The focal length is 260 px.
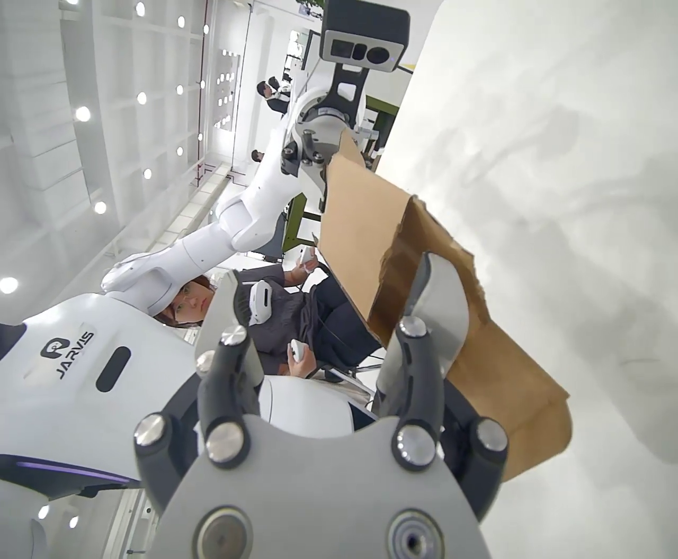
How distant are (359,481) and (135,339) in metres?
0.479

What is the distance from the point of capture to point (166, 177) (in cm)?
546.7

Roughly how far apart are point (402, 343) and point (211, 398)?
58mm

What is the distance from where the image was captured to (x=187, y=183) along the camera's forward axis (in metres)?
6.175

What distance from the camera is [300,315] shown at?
100.7 centimetres

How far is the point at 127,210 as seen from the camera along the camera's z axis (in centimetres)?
458.3

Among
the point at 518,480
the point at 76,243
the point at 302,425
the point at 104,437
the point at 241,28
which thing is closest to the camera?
the point at 518,480

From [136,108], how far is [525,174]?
614.5cm

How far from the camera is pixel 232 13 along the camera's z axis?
5477 millimetres

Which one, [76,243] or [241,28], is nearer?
[76,243]

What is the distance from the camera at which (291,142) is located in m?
0.238

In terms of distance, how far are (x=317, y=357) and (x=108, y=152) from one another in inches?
204.09

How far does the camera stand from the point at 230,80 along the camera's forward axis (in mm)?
6109

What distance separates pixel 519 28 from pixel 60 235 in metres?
5.374

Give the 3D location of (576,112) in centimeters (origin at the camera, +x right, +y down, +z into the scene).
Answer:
(22.7, -14.3, 21.5)

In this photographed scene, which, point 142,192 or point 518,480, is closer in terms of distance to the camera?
point 518,480

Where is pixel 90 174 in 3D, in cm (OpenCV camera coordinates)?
(-403.7, -149.1, 390.0)

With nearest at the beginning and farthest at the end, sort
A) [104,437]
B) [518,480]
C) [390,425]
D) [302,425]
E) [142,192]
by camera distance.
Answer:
1. [390,425]
2. [518,480]
3. [104,437]
4. [302,425]
5. [142,192]

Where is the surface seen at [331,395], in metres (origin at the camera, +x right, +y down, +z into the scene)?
(-0.007, 0.278, 0.534)

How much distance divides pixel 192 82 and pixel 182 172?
207.6 centimetres

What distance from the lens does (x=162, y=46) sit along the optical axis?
4.443m

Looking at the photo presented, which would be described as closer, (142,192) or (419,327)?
(419,327)

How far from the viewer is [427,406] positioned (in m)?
0.067
